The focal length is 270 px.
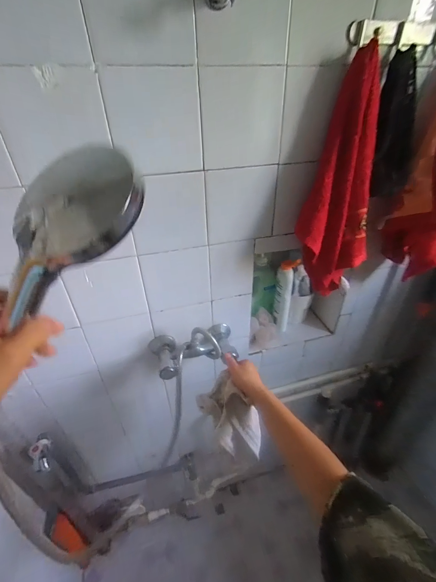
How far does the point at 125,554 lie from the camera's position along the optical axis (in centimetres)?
105.4

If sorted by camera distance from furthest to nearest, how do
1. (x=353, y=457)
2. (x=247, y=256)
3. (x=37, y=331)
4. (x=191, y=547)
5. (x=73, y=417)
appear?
(x=353, y=457) → (x=191, y=547) → (x=73, y=417) → (x=247, y=256) → (x=37, y=331)

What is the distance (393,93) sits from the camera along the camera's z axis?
1.578ft

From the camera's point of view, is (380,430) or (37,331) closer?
(37,331)

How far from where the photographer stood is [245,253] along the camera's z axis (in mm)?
619

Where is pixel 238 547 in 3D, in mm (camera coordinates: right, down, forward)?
(82, 1032, 1101)

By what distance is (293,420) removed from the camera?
45.6 cm

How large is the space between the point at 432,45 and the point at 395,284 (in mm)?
521

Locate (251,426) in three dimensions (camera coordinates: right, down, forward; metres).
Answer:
(0.067, 0.267, 0.541)

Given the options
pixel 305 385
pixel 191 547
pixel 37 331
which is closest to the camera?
pixel 37 331

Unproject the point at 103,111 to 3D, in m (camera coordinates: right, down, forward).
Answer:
(-0.176, -0.274, 0.418)

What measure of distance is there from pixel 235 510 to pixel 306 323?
2.912 ft

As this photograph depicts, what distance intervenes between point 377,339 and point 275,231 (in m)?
0.589

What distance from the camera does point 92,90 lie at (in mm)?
401

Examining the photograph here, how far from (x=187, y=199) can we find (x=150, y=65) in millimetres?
205

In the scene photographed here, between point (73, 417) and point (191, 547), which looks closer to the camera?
point (73, 417)

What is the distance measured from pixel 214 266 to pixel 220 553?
1.208 meters

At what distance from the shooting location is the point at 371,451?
1216mm

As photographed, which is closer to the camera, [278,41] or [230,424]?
[278,41]

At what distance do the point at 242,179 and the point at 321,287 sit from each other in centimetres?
30.4

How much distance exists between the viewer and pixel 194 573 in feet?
3.493

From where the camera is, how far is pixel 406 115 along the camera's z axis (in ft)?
1.619

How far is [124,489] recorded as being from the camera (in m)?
1.021
